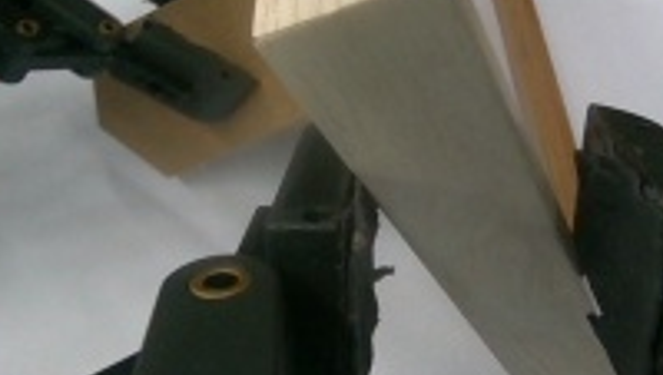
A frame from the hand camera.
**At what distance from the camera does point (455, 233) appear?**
8.8 cm.

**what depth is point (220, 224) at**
29.8 cm.

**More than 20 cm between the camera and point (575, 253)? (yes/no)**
No.

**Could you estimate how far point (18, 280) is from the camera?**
30.1 cm.

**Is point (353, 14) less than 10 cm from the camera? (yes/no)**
Yes.

